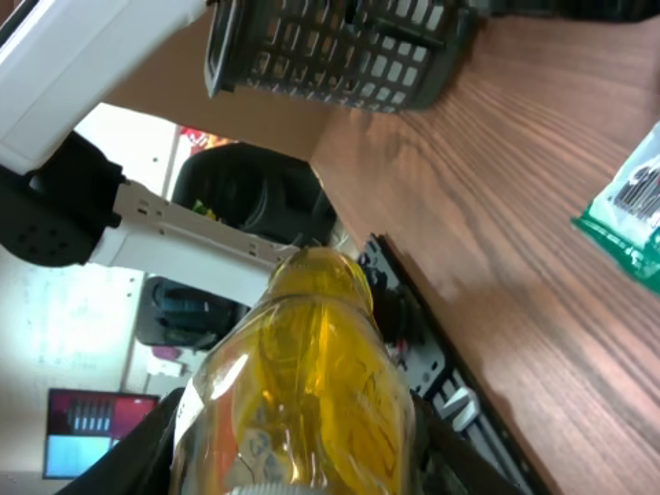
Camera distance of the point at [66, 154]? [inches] Looks like 12.1 inches.
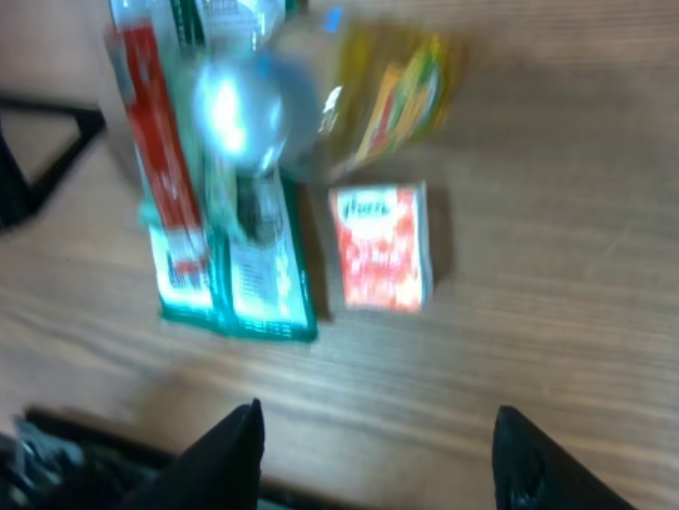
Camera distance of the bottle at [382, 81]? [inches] Looks like 7.1 inches.
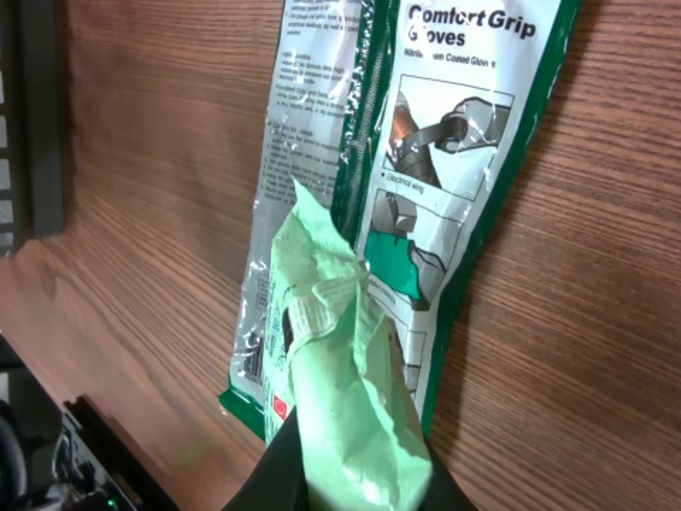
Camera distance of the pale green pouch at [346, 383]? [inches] Looks like 3.0 inches.
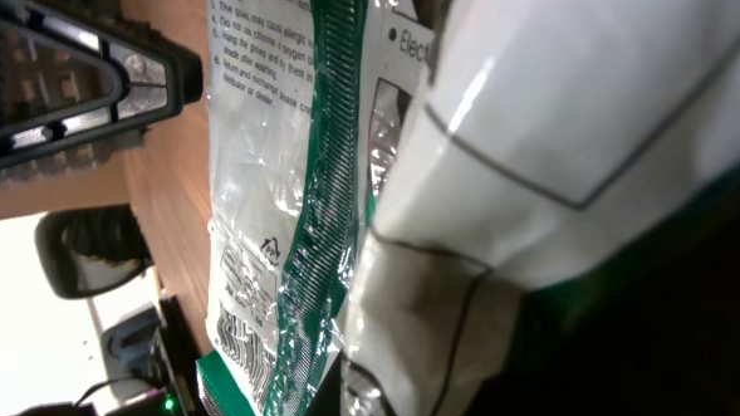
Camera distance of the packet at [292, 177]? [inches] Looks like 5.4 inches.
